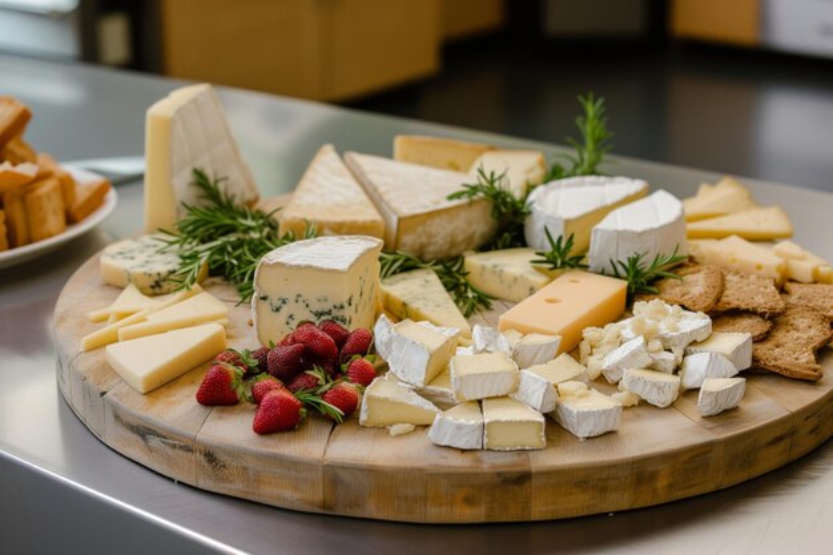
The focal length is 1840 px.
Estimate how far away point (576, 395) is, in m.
1.026
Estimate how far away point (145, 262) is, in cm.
121.0
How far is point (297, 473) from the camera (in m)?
0.996
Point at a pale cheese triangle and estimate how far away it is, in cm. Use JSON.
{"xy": [330, 201], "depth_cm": 126.6}
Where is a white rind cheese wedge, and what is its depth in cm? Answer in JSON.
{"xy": [186, 151], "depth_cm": 127.7}
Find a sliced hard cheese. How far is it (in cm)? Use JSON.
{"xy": [422, 206], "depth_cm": 125.3}
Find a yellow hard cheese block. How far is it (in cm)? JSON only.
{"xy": [568, 308], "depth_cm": 112.8}
